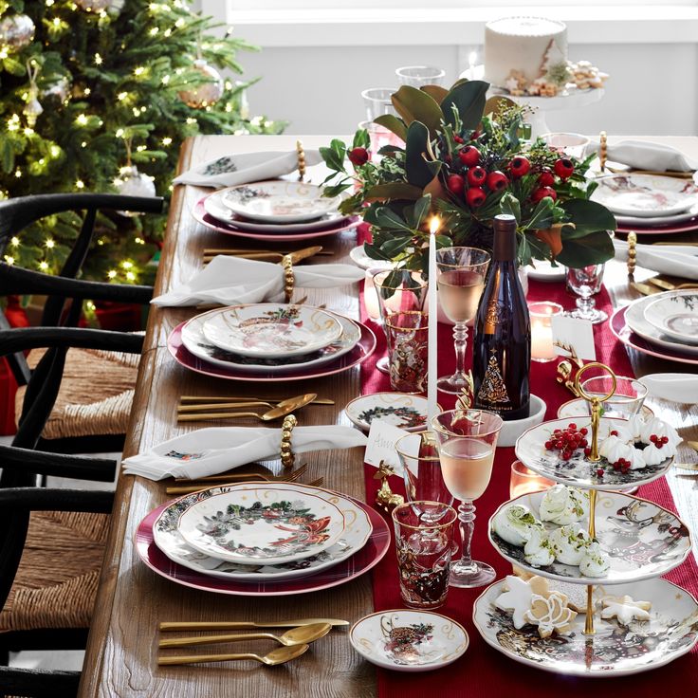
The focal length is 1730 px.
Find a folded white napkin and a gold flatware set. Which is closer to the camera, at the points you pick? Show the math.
Folded white napkin: at (233, 450), depth ≈ 243.6 cm
Gold flatware set: at (271, 658), depth ≈ 203.0 cm
Depths: 203.0 < 243.6
Closer to the camera: gold flatware set
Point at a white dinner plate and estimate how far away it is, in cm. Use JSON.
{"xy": [263, 570], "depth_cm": 217.5}
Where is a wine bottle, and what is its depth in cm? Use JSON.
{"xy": [503, 332], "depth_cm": 250.3}
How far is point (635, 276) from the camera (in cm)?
319.8
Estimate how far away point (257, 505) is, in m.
2.319
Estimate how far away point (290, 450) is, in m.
2.446
